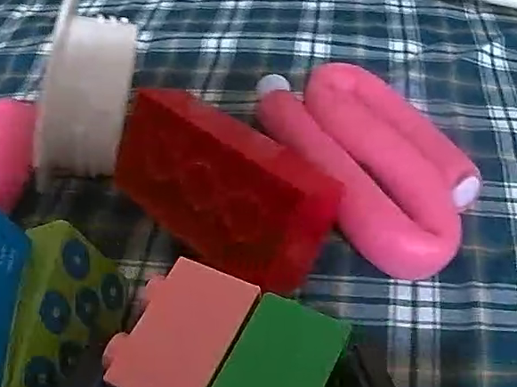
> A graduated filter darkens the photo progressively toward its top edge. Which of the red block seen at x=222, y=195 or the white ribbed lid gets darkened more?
The white ribbed lid
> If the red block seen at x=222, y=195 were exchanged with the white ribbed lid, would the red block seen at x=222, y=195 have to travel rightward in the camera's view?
No
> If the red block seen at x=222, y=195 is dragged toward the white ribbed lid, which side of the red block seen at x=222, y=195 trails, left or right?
Right
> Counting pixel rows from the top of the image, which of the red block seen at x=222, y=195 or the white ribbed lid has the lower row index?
The white ribbed lid
